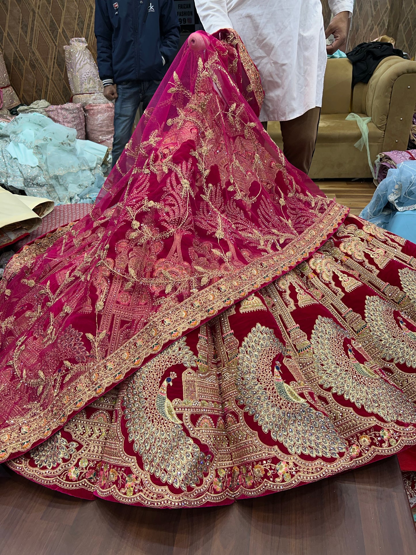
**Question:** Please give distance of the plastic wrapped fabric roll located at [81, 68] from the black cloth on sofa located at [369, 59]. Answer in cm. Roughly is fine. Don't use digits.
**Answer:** one hundred eighty-seven centimetres

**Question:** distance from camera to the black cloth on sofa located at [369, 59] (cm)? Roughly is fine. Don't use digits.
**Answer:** three hundred fifty-two centimetres

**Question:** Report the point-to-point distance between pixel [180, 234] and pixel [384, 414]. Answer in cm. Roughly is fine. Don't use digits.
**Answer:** eighty-one centimetres

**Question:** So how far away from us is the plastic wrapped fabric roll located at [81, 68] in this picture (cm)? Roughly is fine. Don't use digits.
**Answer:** three hundred sixty-six centimetres

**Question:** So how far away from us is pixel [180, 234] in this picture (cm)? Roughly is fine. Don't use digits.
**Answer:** one hundred seventy-four centimetres

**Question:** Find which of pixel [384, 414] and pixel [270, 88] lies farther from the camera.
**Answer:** pixel [270, 88]

